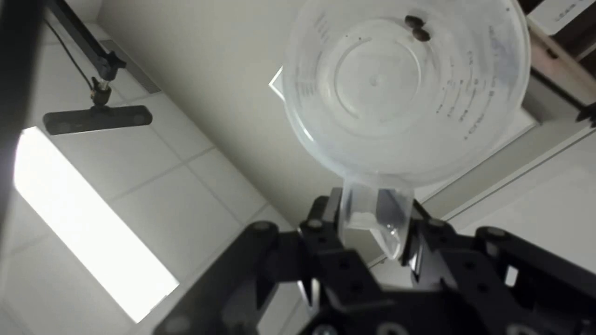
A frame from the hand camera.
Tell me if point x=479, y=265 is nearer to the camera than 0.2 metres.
Yes
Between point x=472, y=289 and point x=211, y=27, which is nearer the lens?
Point x=472, y=289
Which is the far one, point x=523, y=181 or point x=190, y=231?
Point x=190, y=231
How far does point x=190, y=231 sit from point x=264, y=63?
1.17 metres
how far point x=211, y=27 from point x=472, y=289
2.42 metres
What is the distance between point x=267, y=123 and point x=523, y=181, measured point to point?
1.55 metres
